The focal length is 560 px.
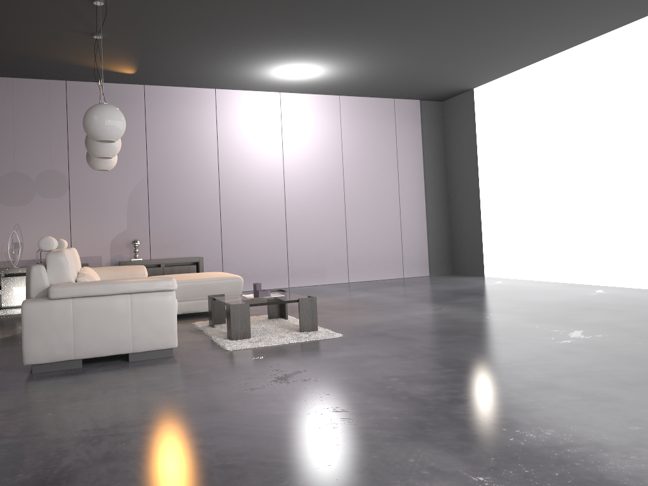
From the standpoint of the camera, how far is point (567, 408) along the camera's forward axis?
2.34 meters

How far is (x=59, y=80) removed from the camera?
7447mm

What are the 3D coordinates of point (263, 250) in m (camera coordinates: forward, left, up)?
(8.40, 0.91, -0.53)

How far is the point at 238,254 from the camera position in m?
8.25

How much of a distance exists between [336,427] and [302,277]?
6373 mm

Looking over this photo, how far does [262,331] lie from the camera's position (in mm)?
4525

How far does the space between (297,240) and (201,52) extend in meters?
3.23

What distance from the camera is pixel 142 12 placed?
5.42 m

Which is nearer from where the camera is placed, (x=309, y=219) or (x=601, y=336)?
(x=601, y=336)

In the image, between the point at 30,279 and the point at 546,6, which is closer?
the point at 30,279

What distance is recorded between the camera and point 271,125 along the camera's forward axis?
336 inches

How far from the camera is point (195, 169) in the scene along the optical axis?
8077mm

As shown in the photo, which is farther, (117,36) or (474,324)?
(117,36)

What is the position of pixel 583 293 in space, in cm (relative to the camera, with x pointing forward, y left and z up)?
(610, -282, -86)

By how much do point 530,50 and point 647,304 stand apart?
357 cm

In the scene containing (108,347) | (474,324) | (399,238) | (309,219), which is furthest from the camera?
(399,238)

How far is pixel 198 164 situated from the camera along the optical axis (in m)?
8.10

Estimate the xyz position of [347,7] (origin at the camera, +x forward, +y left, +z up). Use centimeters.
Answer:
(553, -23, 205)

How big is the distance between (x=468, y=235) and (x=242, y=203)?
3.74 meters

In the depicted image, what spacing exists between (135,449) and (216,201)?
622 cm

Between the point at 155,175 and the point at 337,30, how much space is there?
11.1 feet

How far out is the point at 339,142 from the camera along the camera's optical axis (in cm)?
896

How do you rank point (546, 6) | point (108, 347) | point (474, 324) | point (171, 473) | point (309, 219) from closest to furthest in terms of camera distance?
point (171, 473), point (108, 347), point (474, 324), point (546, 6), point (309, 219)
